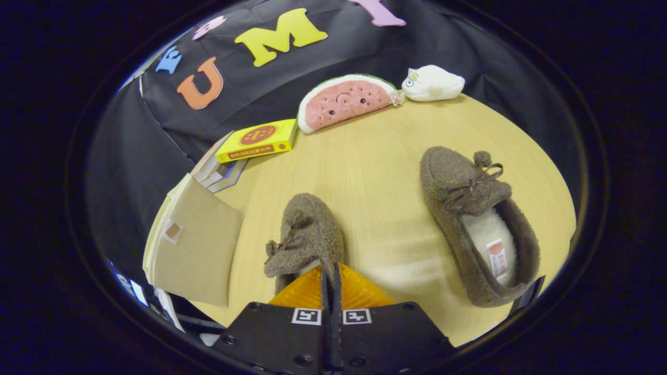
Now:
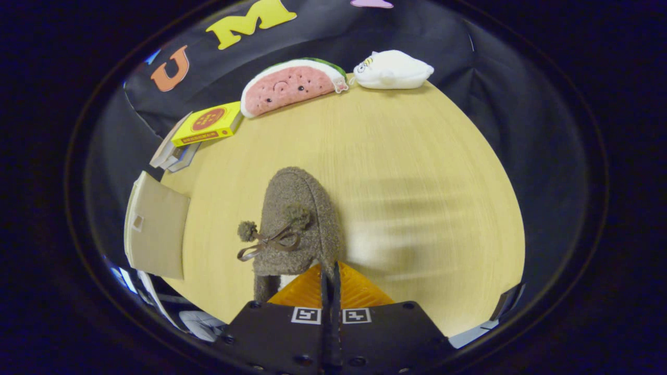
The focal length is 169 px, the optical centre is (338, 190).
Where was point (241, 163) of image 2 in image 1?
[317, 170]
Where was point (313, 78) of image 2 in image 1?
[372, 91]
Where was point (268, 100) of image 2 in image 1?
[330, 112]
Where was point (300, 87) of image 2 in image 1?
[362, 100]
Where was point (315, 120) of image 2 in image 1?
[387, 128]
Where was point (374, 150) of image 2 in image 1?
[455, 145]
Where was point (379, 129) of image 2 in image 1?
[449, 130]
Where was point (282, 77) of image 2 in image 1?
[343, 89]
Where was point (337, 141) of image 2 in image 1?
[421, 141]
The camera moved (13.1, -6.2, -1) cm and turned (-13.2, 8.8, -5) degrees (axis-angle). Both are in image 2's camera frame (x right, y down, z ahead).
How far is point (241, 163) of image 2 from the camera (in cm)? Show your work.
In image 1: (317, 170)
Lens distortion: too large to triangulate
Depth: about 32.9 cm
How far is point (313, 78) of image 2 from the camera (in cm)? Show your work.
In image 1: (372, 91)
Lens distortion: too large to triangulate
Depth: about 31.3 cm
